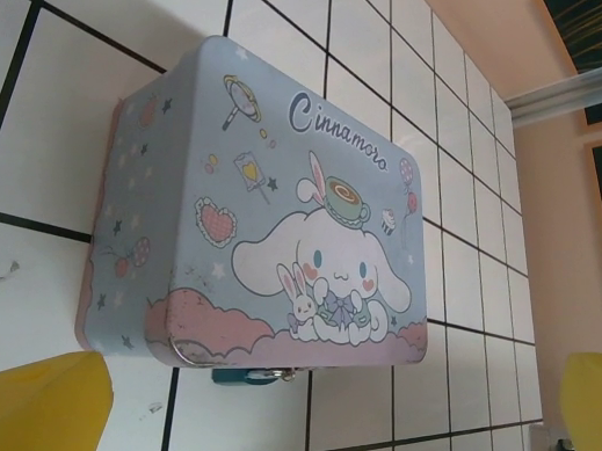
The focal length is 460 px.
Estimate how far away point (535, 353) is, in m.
0.660
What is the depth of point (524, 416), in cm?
57.8
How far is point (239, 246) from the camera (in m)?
0.173
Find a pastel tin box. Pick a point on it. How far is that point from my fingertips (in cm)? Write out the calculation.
Where the fingertips would meet: at (335, 373), depth ≈ 9.4 cm
Pastel tin box: at (256, 244), depth ≈ 18.0 cm
Ahead = object depth - fingertip depth = 18.0 - 9.4 = 8.6 cm
Right of the fingertips ≈ -2.9 cm
Down from the fingertips ≈ -2.0 cm
Straight-line distance = √(ahead² + right² + down²) = √(8.6² + (-2.9)² + (-2.0)²) = 9.3 cm
